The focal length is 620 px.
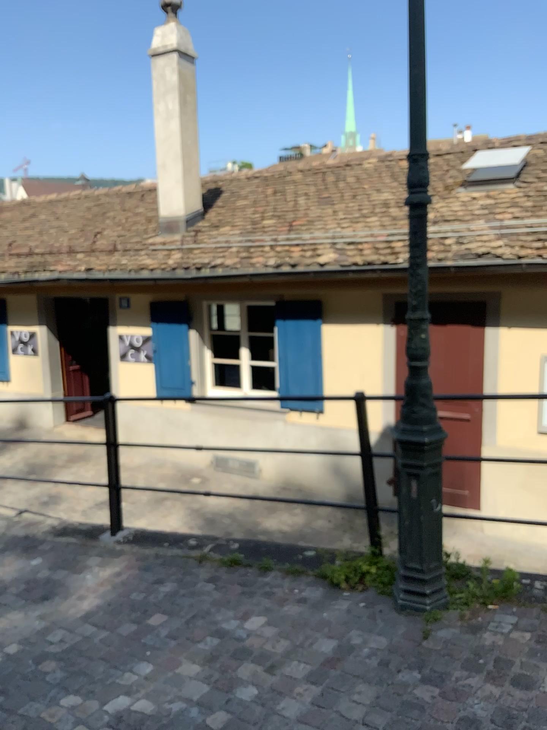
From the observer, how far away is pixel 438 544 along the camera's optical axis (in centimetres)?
293

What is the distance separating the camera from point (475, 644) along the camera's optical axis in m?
2.58

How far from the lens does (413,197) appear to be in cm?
269

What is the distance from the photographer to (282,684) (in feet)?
8.13

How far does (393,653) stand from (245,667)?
628 millimetres

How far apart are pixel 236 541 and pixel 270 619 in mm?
1009

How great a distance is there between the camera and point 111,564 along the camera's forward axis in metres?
3.90

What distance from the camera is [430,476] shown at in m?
2.80

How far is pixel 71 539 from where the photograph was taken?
447 centimetres

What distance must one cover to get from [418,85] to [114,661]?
287 centimetres

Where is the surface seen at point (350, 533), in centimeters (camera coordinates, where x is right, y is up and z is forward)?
(46, -103, 373)

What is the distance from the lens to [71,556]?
4.14 metres

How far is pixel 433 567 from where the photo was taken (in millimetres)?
2867

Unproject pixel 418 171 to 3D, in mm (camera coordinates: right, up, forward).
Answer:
(636, 845, 2717)

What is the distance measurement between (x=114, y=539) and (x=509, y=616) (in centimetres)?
272

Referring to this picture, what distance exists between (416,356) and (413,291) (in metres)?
0.30

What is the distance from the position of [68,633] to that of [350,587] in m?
1.43

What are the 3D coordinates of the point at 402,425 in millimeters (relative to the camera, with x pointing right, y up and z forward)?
(578, -282, 2801)
